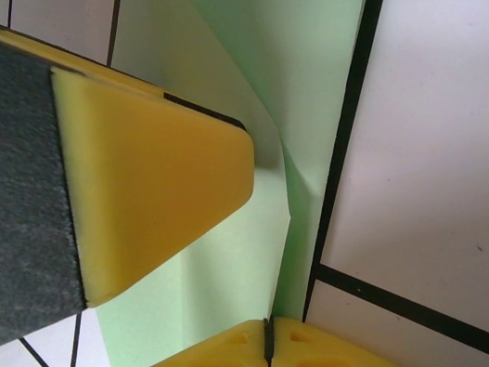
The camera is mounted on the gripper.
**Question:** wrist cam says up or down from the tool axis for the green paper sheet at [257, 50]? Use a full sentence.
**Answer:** For pointing at the green paper sheet, the required shift in the wrist image is up.

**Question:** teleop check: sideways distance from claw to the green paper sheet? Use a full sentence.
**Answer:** The lateral shift required before the jaws line up with the green paper sheet is 0.3 cm left.

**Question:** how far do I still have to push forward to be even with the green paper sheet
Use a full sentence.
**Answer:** In the pointing direction, the distance still to close between the jaws and the green paper sheet is 3.7 cm.

